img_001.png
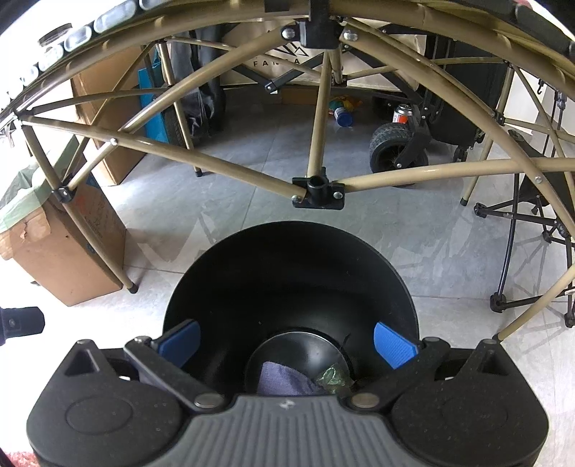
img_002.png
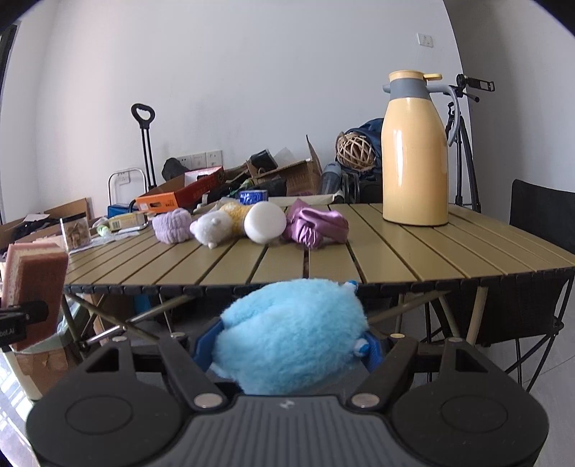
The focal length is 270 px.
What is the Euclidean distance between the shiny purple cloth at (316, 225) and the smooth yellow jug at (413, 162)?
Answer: 23.4 cm
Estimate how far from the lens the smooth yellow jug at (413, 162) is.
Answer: 42.4 cm
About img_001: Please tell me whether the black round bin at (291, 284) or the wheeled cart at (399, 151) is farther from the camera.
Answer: the wheeled cart
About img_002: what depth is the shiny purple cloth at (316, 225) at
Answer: 36.6 cm
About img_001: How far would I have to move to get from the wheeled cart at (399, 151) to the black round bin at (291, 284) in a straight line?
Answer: 51.1 cm
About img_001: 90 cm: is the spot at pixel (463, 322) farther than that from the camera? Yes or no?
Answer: no
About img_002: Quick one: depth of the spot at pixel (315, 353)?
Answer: 9.8 cm
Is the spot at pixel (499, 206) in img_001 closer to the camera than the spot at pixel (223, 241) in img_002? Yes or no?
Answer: no
